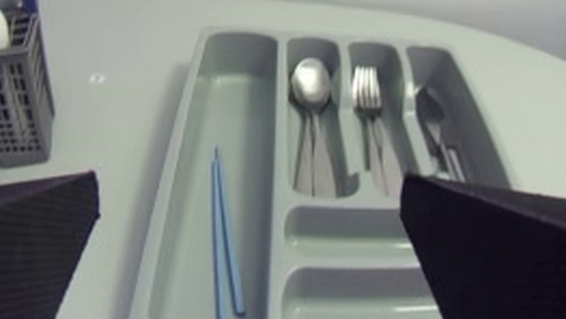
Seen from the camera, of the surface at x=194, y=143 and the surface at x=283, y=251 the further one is the surface at x=194, y=143.
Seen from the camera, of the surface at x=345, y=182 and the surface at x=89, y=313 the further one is the surface at x=345, y=182.
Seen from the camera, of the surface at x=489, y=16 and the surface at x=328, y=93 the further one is the surface at x=489, y=16.
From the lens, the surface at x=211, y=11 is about 0.669m away.
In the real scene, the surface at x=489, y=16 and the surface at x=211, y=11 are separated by 0.453m, point to point.
